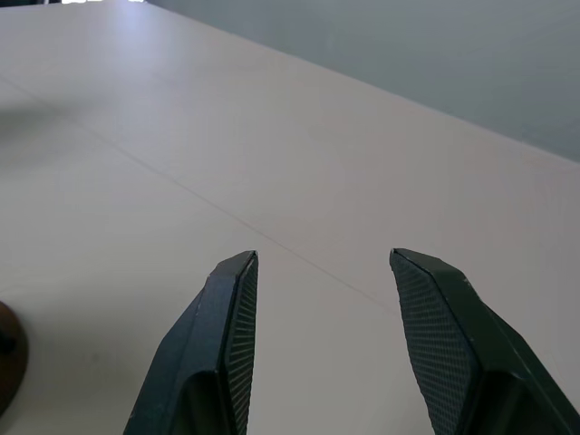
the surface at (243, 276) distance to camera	7.9 centimetres
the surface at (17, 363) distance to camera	20.2 centimetres
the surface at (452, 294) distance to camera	7.1 centimetres
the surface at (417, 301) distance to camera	8.3 centimetres
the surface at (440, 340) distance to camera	7.0 centimetres
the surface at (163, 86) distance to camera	50.7 centimetres
